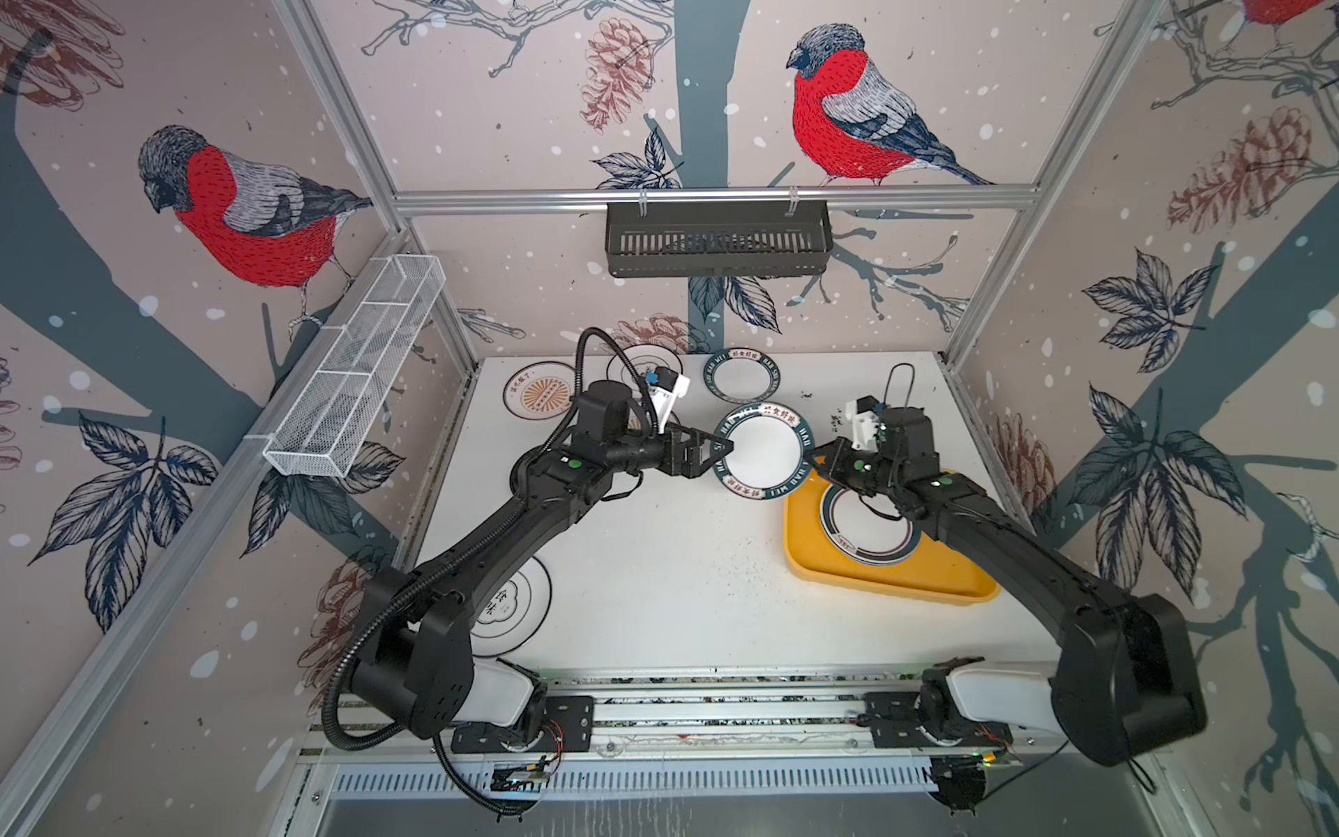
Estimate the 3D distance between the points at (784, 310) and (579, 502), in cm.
76.2
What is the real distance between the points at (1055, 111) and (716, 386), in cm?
77.2
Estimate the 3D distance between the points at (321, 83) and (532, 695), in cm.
94.5
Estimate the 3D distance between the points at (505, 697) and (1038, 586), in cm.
58.6
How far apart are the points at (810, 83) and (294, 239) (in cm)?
83.6
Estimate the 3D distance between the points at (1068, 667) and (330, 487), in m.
0.975
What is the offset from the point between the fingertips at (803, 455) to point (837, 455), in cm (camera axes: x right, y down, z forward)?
2.5, -1.1, -10.7
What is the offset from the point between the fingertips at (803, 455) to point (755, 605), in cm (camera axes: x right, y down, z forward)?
-8.0, 25.6, 0.7
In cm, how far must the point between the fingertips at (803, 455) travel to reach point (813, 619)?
27.5
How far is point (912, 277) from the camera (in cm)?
110.3
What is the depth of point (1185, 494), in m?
0.675
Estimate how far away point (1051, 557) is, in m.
0.501
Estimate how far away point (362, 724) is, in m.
0.761
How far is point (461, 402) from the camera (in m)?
1.217
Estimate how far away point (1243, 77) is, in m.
0.596
